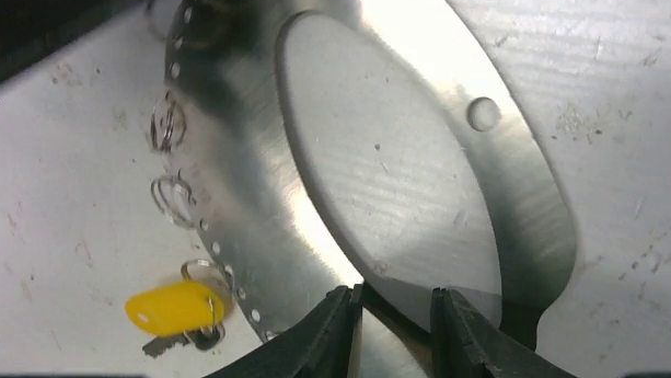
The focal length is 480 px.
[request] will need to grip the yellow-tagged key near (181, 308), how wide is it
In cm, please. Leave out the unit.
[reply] 1.9
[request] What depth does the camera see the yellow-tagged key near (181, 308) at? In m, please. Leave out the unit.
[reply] 0.185
